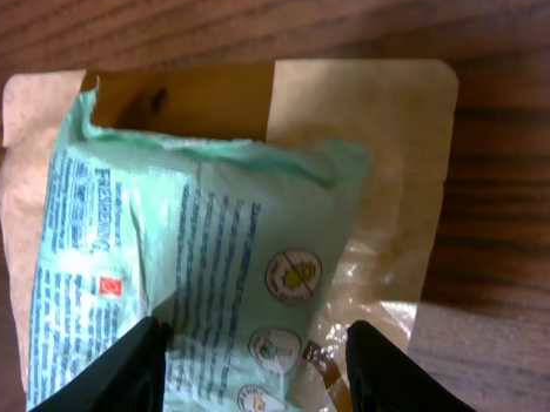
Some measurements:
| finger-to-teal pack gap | 3.4 cm. |
